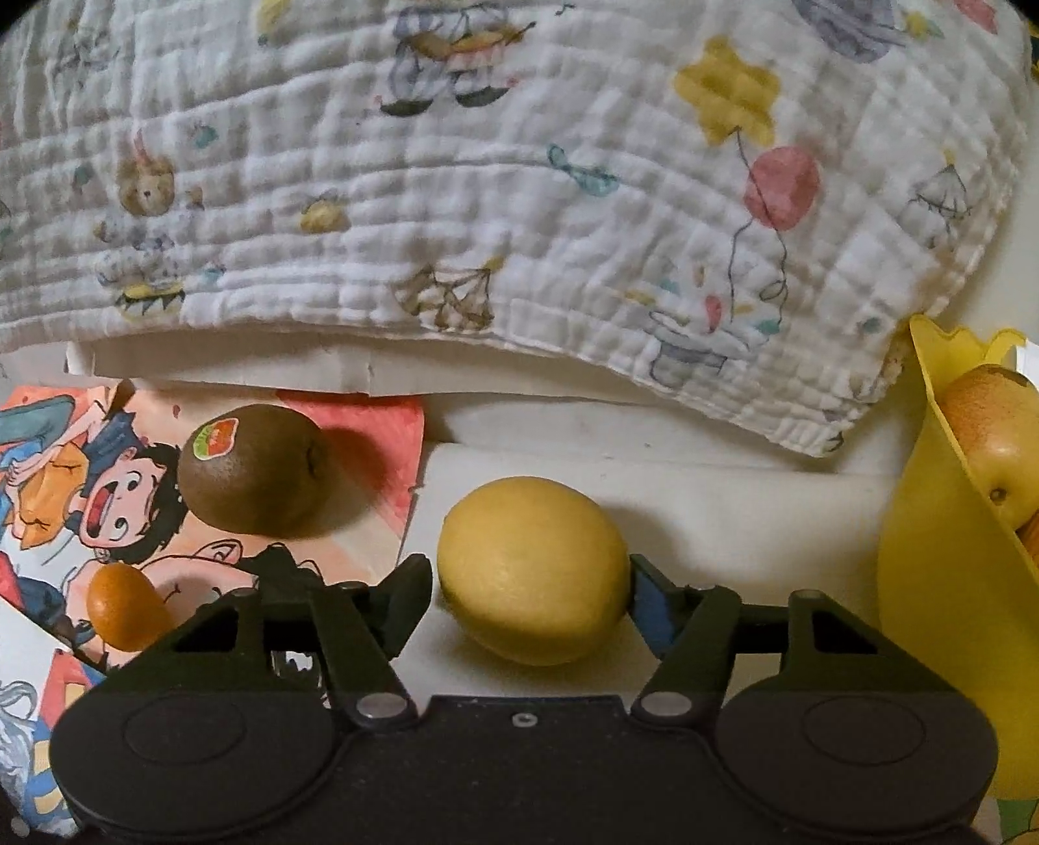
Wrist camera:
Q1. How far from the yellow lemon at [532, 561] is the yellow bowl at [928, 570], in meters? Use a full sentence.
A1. A string stretched from the yellow bowl at [928, 570] to the yellow lemon at [532, 561] would measure 0.124 meters.

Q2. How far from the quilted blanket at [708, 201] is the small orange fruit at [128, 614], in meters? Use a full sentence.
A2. A string stretched from the small orange fruit at [128, 614] to the quilted blanket at [708, 201] would measure 0.233 meters.

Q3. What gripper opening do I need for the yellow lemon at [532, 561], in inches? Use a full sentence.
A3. The real width of the yellow lemon at [532, 561] is roughly 2.2 inches.

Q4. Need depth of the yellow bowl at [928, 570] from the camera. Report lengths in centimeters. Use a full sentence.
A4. The camera sees the yellow bowl at [928, 570] at a depth of 10.7 centimeters.

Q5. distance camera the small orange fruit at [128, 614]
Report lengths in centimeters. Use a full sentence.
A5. The estimated depth of the small orange fruit at [128, 614] from the camera is 12.4 centimeters.

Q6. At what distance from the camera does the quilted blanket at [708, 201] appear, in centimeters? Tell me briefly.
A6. The depth of the quilted blanket at [708, 201] is 11.5 centimeters.

